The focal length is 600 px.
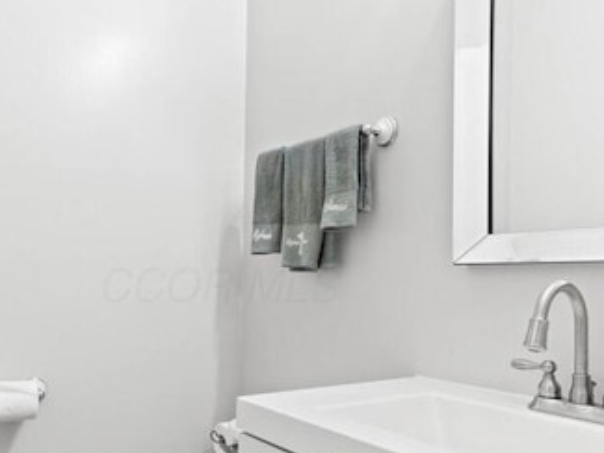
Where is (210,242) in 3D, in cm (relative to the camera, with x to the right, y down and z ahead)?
(-30, 5, 193)

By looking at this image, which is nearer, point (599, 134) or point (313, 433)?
point (313, 433)

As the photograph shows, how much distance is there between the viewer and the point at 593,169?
1.15m

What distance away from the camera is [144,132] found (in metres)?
1.80

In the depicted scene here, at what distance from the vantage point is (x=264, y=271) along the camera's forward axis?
1.89 m

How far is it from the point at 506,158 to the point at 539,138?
0.07 meters

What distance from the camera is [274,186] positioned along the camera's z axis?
1.73 meters

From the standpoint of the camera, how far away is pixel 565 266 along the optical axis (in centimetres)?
115

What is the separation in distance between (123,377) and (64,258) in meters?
0.40

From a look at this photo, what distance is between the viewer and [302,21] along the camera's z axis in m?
1.84

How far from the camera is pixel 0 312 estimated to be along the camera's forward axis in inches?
58.4

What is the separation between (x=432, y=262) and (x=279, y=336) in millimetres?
615

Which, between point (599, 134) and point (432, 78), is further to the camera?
point (432, 78)

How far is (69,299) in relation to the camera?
1609mm

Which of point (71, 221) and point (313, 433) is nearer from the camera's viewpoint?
point (313, 433)

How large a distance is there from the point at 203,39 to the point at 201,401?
1173mm

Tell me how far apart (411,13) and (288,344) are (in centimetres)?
94

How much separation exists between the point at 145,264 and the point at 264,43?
81 centimetres

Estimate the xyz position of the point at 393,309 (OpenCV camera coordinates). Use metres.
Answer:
(0.21, 0.20, 1.46)

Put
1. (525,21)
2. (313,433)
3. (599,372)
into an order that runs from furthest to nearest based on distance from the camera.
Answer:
(525,21) → (599,372) → (313,433)

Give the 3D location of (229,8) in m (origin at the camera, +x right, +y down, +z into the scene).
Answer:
(-0.25, -0.72, 2.04)

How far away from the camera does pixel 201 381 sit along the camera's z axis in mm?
1872

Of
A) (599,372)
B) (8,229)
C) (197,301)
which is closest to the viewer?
(599,372)
